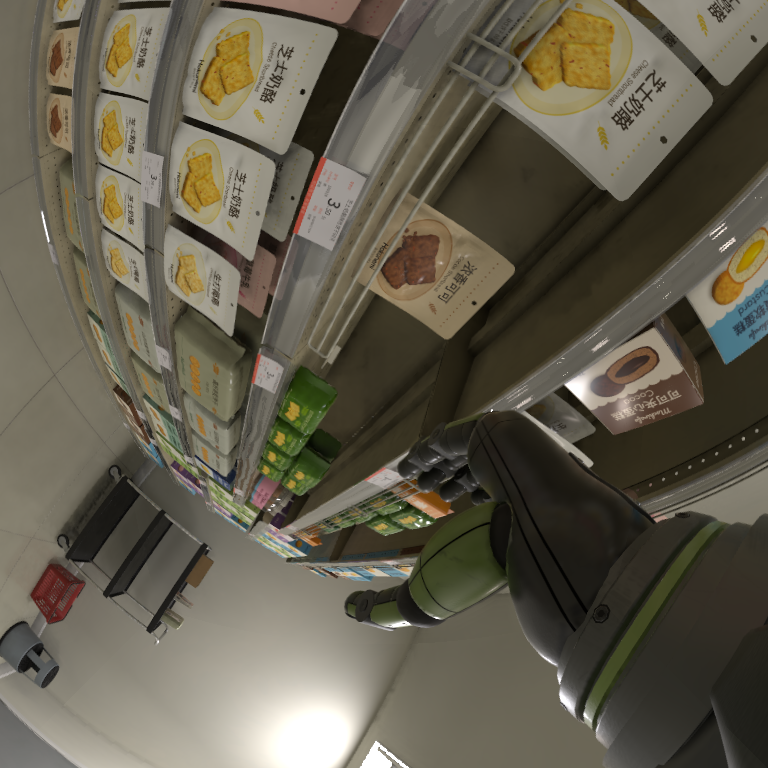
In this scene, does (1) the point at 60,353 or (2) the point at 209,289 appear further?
(1) the point at 60,353

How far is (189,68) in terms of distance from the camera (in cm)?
17.1

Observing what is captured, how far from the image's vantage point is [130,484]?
5.437 feet

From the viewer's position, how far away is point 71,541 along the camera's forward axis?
4.636ft

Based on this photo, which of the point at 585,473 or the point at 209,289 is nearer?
the point at 585,473

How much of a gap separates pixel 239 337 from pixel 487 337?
417mm

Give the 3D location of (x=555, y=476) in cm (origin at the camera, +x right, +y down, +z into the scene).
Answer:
(4.8, 2.6, 8.3)

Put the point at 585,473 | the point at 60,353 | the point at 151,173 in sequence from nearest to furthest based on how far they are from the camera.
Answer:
1. the point at 585,473
2. the point at 151,173
3. the point at 60,353

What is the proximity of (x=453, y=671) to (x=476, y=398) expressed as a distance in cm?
249.1

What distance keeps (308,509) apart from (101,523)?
179.9cm

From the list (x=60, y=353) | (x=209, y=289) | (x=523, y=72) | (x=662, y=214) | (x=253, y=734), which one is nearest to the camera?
(x=523, y=72)

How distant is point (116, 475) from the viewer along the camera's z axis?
5.381ft

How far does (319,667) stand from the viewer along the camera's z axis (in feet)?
6.395

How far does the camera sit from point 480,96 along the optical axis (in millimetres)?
234

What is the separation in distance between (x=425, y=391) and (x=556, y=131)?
507 millimetres

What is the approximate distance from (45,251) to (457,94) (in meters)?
1.170

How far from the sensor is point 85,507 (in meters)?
1.495

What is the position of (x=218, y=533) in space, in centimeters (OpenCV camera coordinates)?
(-130.6, 118.0, 220.9)

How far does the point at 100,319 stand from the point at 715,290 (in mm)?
1327

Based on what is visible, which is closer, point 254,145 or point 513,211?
point 254,145

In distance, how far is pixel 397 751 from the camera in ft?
4.423

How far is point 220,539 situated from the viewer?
2.192 meters

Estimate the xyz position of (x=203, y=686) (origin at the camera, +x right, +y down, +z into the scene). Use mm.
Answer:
(-1358, 2276, 1475)
